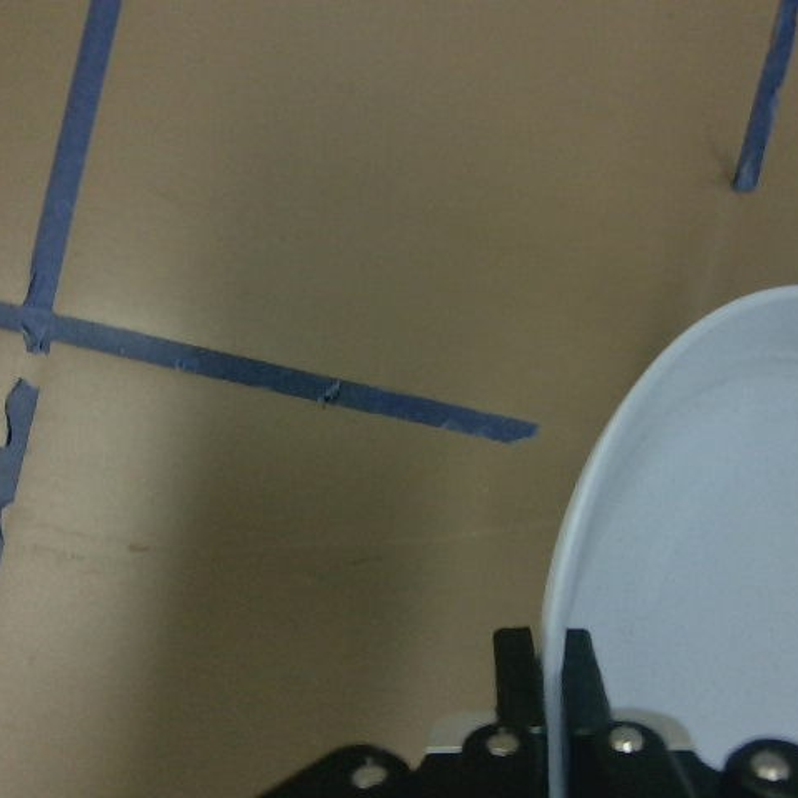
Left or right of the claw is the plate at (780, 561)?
Right.
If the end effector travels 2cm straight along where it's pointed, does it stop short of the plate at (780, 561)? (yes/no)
Yes.
